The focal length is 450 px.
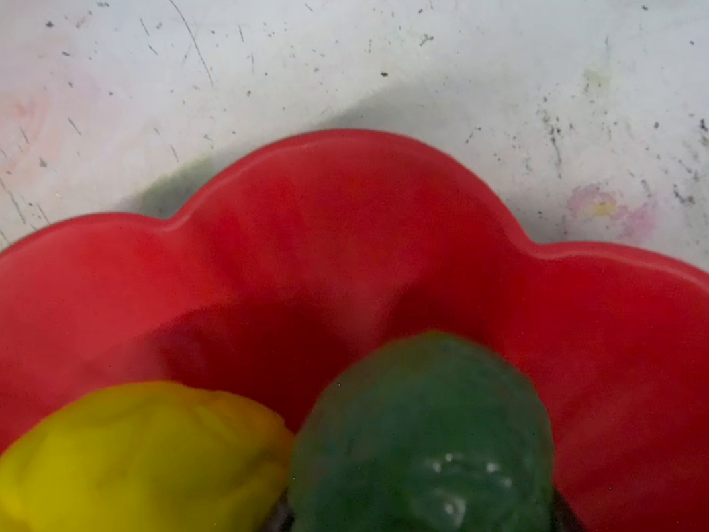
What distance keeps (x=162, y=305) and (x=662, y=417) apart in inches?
5.13

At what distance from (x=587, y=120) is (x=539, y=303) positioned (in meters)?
0.081

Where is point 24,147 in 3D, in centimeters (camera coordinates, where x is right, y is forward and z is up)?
(-13.7, 20.9, 4.7)

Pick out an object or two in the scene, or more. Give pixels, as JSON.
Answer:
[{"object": "green bumpy fruit", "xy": [419, 439]}]

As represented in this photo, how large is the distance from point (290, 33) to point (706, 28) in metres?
0.157

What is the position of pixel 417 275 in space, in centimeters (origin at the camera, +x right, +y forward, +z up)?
(1.7, 11.7, -0.2)

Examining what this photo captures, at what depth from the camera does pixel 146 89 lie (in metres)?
0.200

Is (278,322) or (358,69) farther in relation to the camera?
(358,69)

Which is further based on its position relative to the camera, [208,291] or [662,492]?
[208,291]

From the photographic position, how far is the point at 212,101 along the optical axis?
0.621 feet

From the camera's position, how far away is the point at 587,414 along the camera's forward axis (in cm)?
10.9

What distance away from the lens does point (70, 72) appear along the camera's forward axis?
212 mm

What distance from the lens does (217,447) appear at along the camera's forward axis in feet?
0.314

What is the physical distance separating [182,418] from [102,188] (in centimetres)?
12.9

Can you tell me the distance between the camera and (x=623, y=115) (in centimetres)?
14.3

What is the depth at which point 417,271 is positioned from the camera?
0.117 metres

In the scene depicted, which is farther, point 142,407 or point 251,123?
point 251,123

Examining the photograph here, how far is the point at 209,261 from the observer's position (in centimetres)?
12.5
